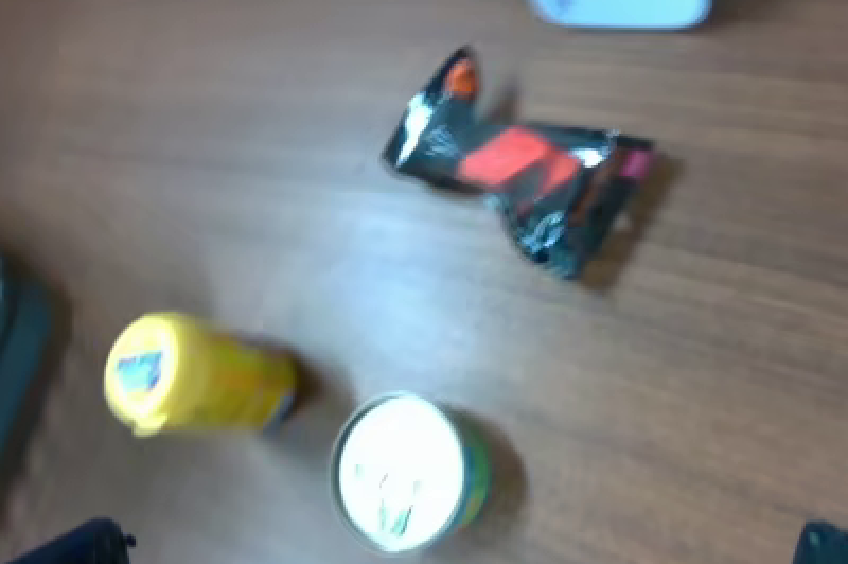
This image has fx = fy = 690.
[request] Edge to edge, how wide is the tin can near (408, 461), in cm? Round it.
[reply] 8 centimeters.
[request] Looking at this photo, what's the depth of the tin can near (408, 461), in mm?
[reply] 334 millimeters.
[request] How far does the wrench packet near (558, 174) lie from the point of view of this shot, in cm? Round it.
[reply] 35 centimeters.
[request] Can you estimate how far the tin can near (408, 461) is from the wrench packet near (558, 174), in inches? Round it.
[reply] 6 inches.
